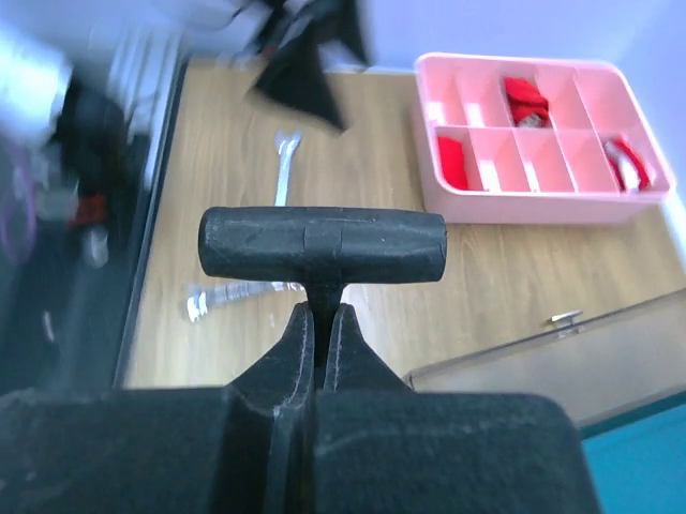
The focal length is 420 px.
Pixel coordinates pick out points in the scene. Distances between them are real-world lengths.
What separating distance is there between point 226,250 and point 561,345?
478 mm

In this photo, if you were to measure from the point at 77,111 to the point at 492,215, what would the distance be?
0.48 m

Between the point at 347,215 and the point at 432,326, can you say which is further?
the point at 432,326

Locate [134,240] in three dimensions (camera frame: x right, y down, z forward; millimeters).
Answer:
(-260, -23, 515)

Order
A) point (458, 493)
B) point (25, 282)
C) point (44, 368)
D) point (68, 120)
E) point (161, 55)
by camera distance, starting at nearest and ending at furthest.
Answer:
point (458, 493) → point (68, 120) → point (44, 368) → point (25, 282) → point (161, 55)

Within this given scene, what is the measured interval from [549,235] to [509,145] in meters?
0.13

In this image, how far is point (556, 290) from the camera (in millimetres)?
520

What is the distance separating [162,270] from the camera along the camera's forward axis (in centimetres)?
50.3

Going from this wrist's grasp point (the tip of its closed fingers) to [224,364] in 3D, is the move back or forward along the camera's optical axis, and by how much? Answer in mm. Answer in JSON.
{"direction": "forward", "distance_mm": 308}

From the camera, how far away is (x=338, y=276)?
12.3cm

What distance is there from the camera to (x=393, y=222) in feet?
0.41

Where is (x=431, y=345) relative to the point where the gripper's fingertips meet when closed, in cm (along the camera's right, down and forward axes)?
(10.4, 7.9, 33.1)

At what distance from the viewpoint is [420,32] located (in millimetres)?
663

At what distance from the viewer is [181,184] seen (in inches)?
22.03

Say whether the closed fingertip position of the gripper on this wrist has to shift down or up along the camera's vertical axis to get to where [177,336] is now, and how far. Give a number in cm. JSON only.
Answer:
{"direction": "down", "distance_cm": 6.7}

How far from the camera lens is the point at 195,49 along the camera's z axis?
26.44 inches

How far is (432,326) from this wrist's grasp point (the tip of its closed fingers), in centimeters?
36.2

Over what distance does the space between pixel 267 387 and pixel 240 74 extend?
677mm

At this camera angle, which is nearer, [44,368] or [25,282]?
[44,368]

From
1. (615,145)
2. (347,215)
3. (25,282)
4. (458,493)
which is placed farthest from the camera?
(615,145)

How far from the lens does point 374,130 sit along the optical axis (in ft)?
2.04

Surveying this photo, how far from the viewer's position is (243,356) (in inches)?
18.18

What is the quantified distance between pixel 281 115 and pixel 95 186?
0.28m

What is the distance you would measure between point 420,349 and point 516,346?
0.368 feet

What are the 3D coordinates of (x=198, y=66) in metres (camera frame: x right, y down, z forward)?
(-0.234, -0.306, 0.663)

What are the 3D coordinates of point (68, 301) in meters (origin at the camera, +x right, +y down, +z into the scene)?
(-0.318, 0.048, 0.476)
